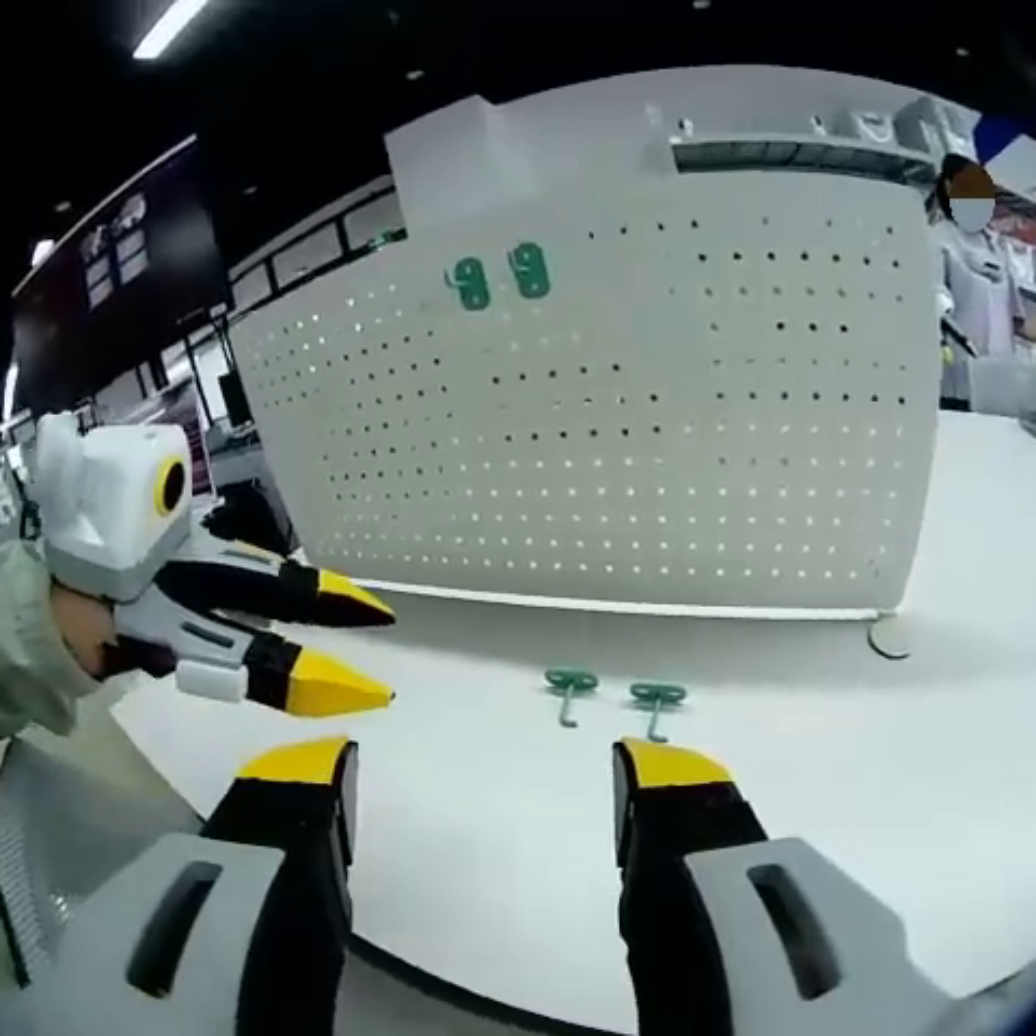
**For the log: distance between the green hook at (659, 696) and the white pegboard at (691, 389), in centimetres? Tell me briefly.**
Close to 22.8 centimetres.

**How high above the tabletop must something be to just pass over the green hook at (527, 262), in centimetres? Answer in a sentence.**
It reaches 33.0 centimetres.

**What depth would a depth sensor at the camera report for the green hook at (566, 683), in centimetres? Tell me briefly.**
About 34.8 centimetres.

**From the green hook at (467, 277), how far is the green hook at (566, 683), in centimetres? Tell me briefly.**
Around 33.6 centimetres.

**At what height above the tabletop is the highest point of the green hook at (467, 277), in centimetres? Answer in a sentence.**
It reaches 32.9 centimetres.

